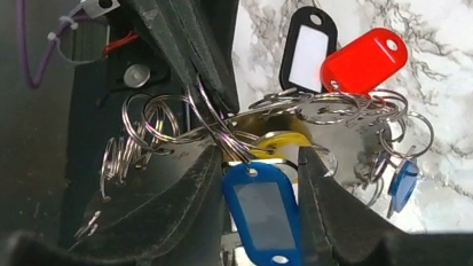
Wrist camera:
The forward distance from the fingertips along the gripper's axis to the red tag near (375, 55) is 2.2 in.
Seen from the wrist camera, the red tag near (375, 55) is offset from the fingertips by 1.8 in to the right.
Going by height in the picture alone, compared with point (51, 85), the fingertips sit lower.
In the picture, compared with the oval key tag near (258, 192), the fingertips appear higher.
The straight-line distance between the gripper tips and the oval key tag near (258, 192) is 0.6 in.
